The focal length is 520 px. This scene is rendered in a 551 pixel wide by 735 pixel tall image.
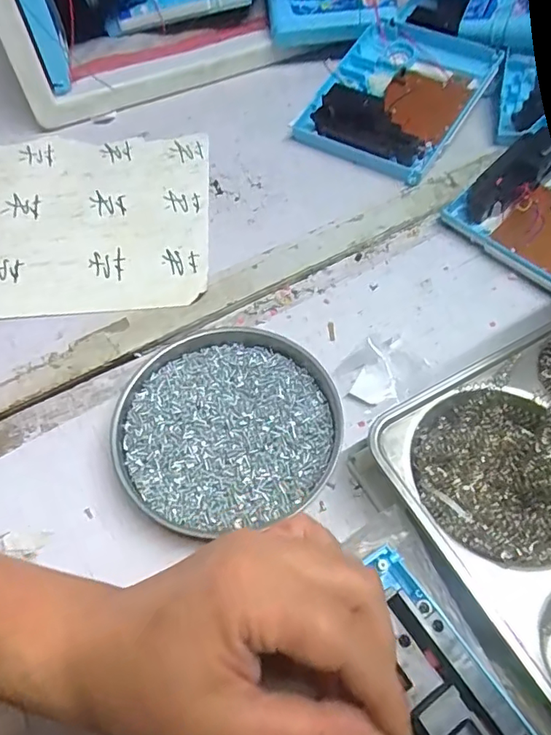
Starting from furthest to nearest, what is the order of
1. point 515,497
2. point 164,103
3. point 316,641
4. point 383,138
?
1. point 164,103
2. point 383,138
3. point 515,497
4. point 316,641

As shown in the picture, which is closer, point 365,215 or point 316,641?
point 316,641

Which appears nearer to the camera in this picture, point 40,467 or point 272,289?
point 40,467

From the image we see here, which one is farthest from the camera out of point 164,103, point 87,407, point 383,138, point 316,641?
point 164,103

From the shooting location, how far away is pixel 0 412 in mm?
343

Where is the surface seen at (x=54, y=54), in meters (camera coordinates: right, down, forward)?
(-0.198, -0.281, 0.463)

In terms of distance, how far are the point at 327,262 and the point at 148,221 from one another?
0.516ft

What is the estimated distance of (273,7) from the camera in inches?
21.61

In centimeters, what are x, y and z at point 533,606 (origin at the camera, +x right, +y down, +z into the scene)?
(12.3, 11.4, 24.7)

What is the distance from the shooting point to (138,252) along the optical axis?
0.42 metres

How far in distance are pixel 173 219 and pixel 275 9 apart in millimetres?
290

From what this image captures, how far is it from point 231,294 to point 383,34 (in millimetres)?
335

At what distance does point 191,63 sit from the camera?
54.1 centimetres

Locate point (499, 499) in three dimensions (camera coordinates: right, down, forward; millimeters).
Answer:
(119, 70, 275)

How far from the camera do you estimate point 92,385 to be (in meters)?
0.36

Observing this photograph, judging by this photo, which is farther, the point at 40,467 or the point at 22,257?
the point at 22,257

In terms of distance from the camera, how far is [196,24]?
0.56 m

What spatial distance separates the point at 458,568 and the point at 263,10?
0.61 m

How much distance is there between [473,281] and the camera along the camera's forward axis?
1.307ft

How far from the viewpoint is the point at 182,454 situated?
0.32 metres

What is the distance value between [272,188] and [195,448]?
0.25 meters

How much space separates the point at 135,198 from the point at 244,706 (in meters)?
0.40

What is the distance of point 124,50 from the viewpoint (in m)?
0.56
